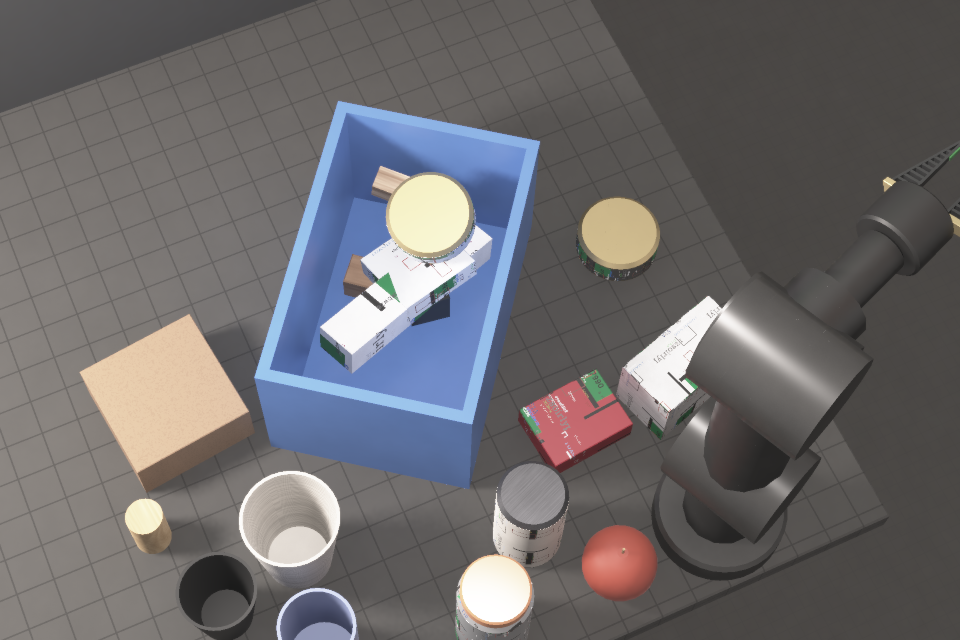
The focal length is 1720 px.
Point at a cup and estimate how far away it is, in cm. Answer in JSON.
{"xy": [291, 527], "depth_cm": 165.9}
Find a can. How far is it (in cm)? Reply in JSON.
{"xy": [430, 217], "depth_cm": 165.3}
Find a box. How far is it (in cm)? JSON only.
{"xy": [664, 374], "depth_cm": 166.1}
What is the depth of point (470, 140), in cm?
166.2
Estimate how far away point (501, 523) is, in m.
1.574
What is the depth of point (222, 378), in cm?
166.6
